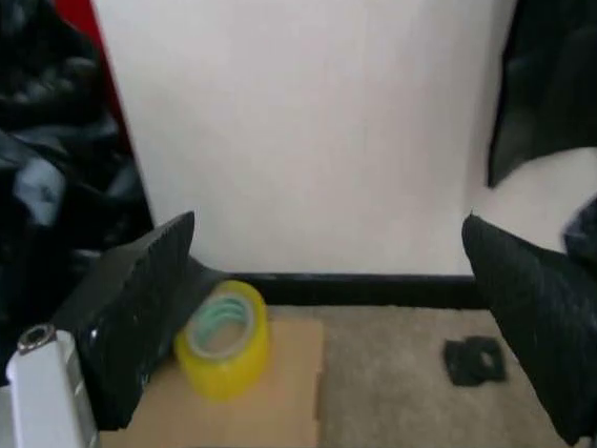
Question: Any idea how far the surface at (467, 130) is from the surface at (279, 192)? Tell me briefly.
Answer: My estimate is 26 centimeters.

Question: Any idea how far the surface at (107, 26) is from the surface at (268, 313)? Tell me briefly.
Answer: My estimate is 39 centimeters.

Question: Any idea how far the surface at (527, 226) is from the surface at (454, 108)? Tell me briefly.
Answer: My estimate is 18 centimeters.

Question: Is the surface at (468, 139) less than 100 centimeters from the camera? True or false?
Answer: true

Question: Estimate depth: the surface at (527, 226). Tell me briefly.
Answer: Its depth is about 49 centimeters.

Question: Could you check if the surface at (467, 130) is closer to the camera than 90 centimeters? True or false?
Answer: true

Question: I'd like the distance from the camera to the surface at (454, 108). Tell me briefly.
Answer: That's 43 centimeters.

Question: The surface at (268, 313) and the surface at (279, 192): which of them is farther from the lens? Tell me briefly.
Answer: The surface at (268, 313) is further away.

